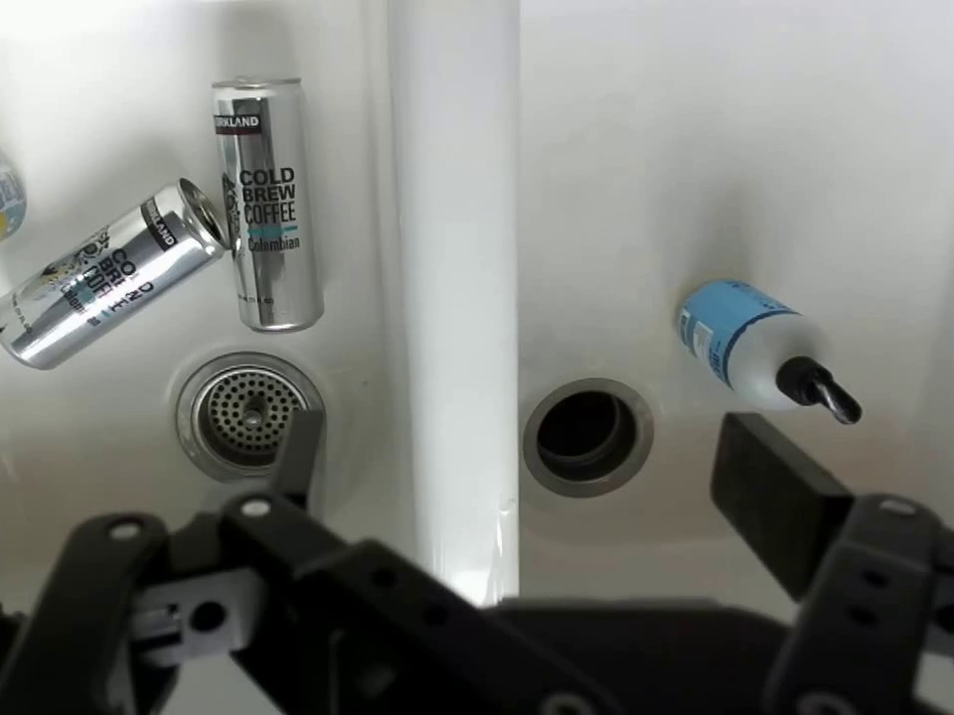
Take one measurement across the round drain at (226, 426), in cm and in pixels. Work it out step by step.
True span ~ 10.9 cm
Opposite edges: (196, 463), (284, 360)
Span in the image = sqrt((284 - 196)**2 + (463 - 360)**2) = 135 px
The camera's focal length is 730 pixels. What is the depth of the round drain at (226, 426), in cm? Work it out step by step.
Distance from the camera = focal length * true span / span in the image = 730 * 10.9 / 135 = 58.9 cm
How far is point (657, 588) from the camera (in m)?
0.654
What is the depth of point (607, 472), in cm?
65.0
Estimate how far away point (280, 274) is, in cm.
48.5
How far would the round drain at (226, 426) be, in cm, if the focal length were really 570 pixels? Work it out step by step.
Distance from the camera = focal length * true span / span in the image = 570 * 10.9 / 135 = 46.0 cm
